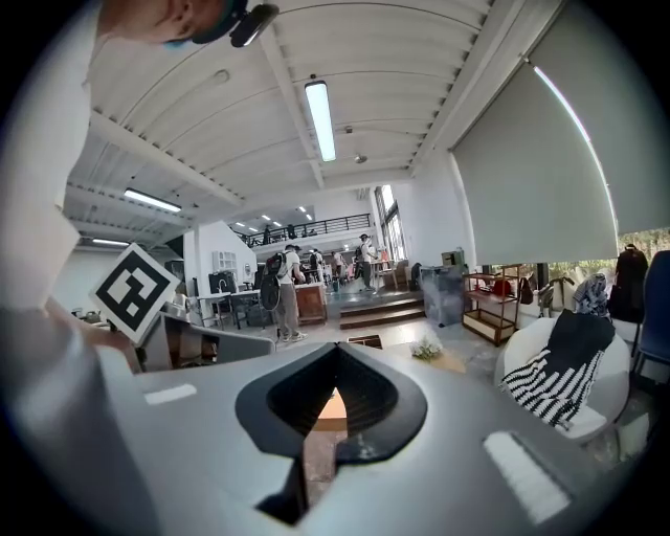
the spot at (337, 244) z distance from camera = 4.6 m
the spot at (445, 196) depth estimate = 2.0 m
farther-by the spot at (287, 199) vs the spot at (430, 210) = 0.5 m
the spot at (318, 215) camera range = 4.6 m
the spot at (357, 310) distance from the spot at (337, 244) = 2.3 m
